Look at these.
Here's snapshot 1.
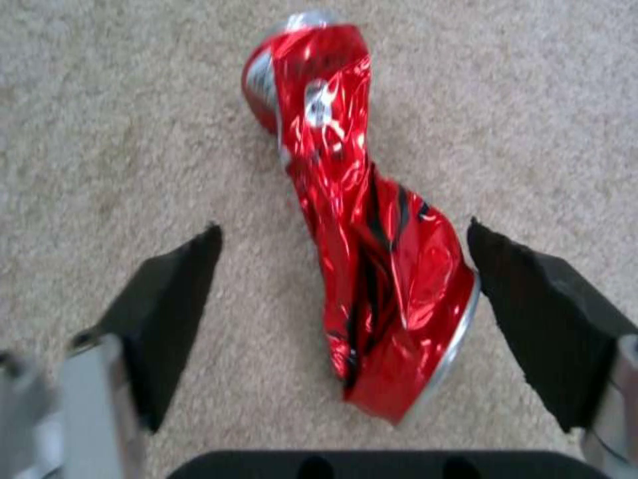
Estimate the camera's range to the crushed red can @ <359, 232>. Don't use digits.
one hundred sixteen millimetres

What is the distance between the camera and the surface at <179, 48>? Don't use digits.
one hundred sixty-nine millimetres

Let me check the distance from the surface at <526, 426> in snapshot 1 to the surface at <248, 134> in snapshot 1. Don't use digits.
one hundred sixty-eight millimetres

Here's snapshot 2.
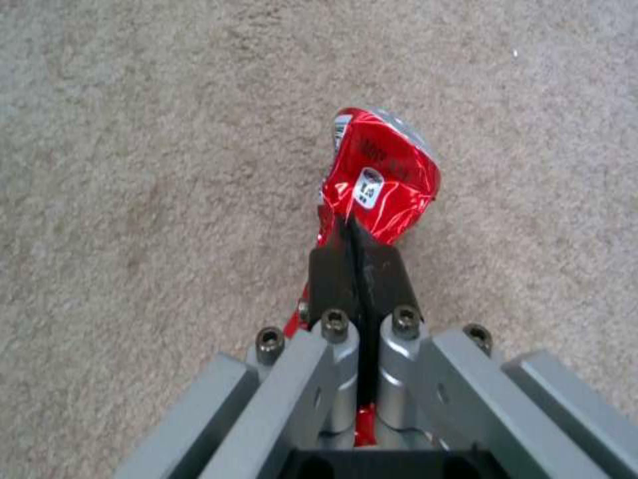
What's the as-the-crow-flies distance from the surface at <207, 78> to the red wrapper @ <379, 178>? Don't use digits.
one hundred fourteen millimetres

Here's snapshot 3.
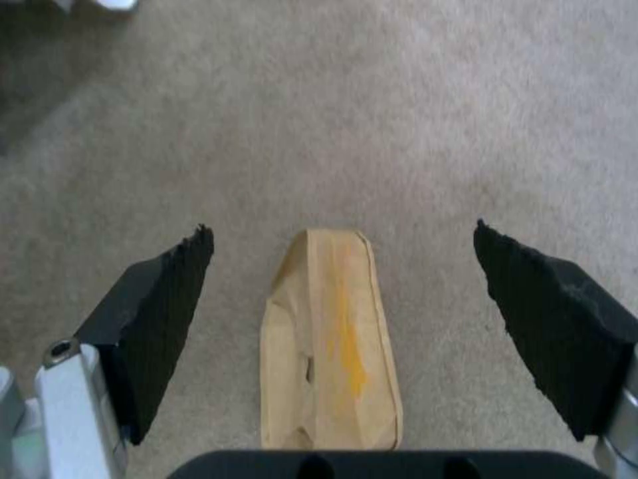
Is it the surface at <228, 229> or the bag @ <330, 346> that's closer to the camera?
the bag @ <330, 346>

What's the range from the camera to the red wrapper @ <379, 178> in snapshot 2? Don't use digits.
one hundred forty-two millimetres

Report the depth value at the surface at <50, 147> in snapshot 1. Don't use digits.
one hundred forty-six millimetres

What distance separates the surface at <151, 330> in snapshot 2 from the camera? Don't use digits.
one hundred forty-five millimetres

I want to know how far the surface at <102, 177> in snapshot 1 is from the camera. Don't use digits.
one hundred forty-six millimetres

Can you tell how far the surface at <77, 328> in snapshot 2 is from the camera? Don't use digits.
one hundred forty-two millimetres

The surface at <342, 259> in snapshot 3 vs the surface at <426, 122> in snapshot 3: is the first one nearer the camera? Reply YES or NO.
YES

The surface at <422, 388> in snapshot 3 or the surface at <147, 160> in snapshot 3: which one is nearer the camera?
the surface at <422, 388> in snapshot 3

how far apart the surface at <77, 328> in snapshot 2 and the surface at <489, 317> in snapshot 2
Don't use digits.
one hundred ninety-nine millimetres

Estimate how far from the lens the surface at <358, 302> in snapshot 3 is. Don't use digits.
two hundred seventy-five millimetres

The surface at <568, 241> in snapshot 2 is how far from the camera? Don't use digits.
one hundred ninety-three millimetres

